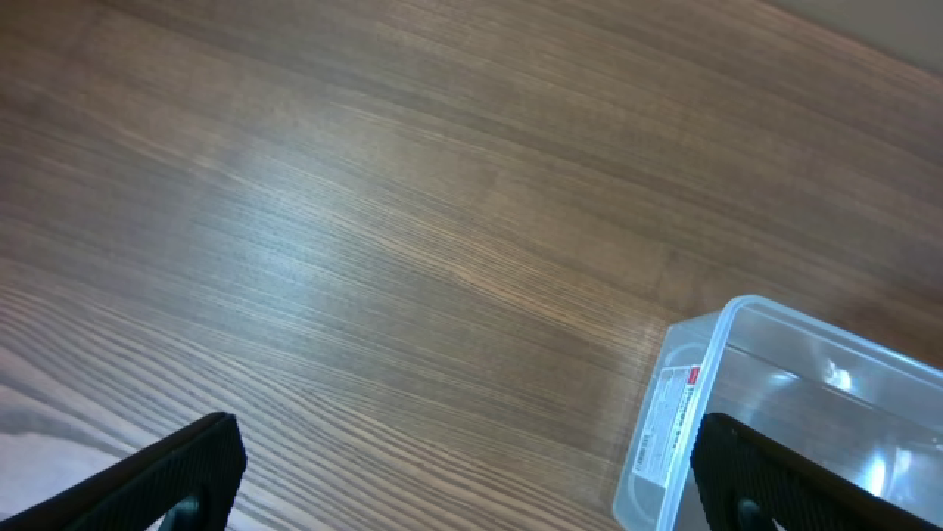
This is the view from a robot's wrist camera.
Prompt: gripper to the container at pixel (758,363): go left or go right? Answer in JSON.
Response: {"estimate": "right"}

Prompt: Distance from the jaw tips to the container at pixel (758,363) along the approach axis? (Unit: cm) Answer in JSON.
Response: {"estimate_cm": 25.2}

